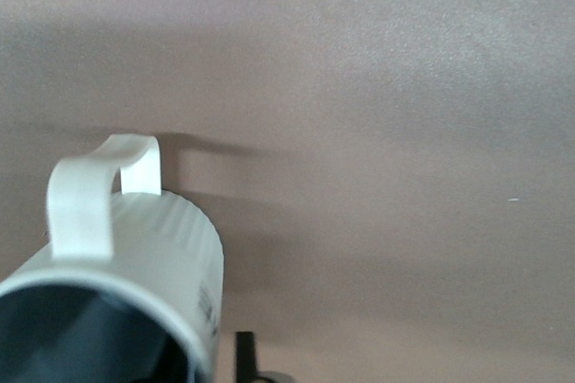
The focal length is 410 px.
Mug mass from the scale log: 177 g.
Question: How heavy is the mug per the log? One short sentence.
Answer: The mug weighs 177 g.

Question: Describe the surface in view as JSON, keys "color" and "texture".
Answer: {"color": "brownish-grey", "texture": "smooth"}

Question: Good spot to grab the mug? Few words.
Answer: By its handle

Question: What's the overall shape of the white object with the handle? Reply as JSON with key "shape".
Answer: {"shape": "cylinder"}

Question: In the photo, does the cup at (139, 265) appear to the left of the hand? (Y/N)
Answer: Y

